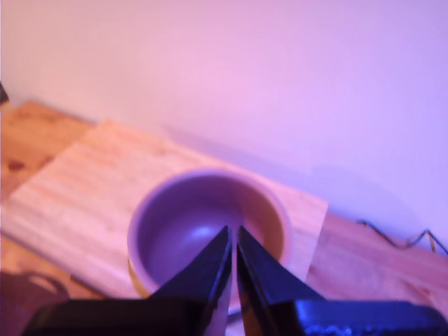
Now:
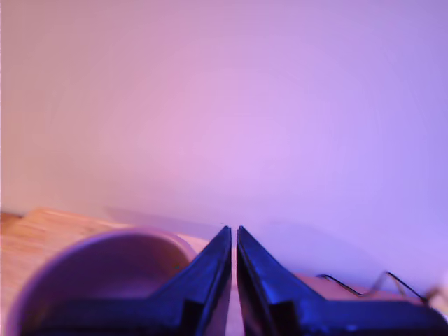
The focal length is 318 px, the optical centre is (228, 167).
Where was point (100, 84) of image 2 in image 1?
out of view
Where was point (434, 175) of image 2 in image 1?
out of view
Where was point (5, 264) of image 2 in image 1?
[87, 173]
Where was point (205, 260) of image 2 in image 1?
on the gripper
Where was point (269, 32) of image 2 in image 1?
out of view
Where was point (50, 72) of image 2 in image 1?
out of view
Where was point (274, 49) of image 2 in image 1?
out of view
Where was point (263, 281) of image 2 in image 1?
on the gripper
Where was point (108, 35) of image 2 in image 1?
out of view
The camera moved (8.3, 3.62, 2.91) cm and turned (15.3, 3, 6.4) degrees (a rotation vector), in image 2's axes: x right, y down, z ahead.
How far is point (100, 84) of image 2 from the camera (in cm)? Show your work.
In image 1: out of view, so can't triangulate
Depth by eye ≈ 55.7 cm
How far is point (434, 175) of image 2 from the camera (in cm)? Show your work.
In image 1: out of view, so can't triangulate
Depth by eye ≈ 50.7 cm
